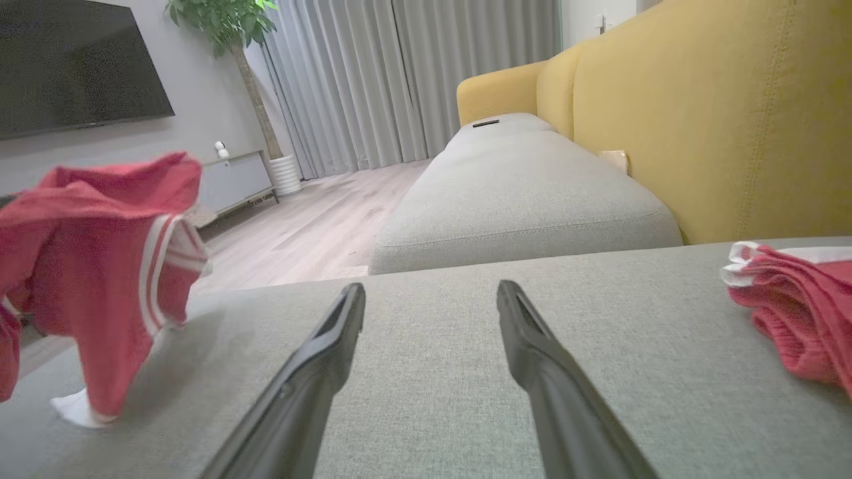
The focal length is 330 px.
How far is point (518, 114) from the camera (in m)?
2.239
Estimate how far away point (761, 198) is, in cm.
42.3
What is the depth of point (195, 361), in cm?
31.2
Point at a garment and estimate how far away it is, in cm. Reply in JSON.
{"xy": [99, 265], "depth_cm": 23.6}
